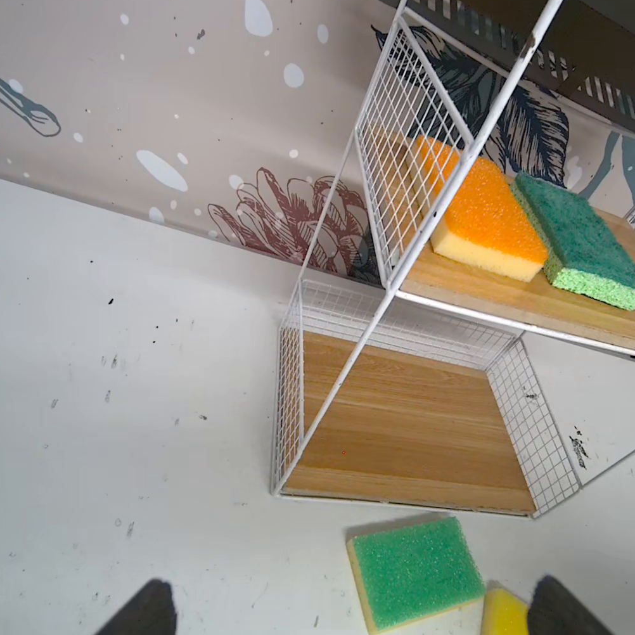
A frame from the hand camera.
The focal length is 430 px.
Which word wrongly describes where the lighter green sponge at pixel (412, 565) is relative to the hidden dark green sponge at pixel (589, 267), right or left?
right
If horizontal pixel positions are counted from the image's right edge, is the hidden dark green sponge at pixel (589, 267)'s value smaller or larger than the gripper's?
smaller
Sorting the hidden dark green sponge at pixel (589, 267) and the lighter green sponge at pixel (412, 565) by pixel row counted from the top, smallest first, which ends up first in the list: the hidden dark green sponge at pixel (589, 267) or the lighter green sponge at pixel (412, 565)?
the hidden dark green sponge
